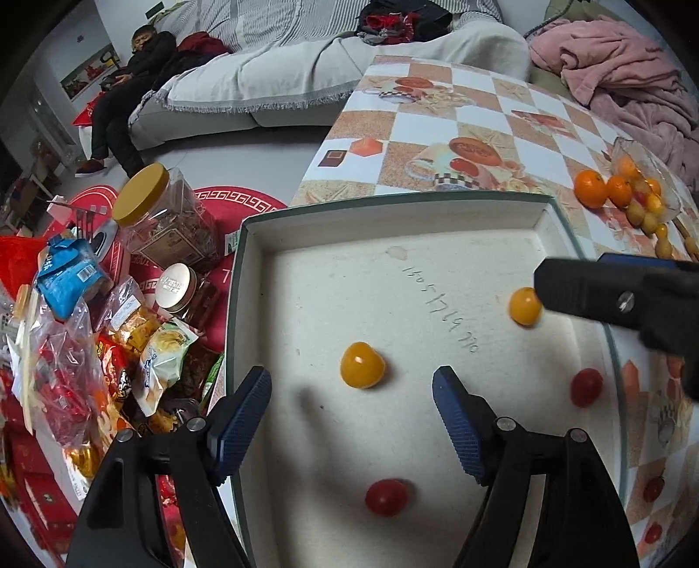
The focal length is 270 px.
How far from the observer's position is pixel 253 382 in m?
0.099

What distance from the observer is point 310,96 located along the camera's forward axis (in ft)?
2.312

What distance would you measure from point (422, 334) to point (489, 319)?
4.3 centimetres

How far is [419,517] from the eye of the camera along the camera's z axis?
10.2 cm

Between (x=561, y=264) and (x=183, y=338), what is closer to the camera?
(x=561, y=264)

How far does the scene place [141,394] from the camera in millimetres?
250

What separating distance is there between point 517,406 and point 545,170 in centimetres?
22.7

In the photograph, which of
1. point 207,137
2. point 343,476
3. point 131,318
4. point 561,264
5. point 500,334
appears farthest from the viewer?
point 207,137

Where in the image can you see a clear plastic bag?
[642,170]

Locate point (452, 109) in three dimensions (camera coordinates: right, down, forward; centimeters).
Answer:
(11.6, -21.9, 24.0)

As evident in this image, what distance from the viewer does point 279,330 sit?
151mm

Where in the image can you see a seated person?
(132, 88)

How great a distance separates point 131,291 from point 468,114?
536 mm

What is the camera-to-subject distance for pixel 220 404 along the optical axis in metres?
0.083

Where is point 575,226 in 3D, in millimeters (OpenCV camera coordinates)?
(193, -62, 168)

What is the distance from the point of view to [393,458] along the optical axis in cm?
11.7

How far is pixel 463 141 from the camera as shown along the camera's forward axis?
0.213m

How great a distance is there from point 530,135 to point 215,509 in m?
0.381

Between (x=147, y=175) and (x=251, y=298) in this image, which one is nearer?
(x=251, y=298)

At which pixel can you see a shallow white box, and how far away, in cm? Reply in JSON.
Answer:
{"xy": [279, 236], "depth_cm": 16.1}
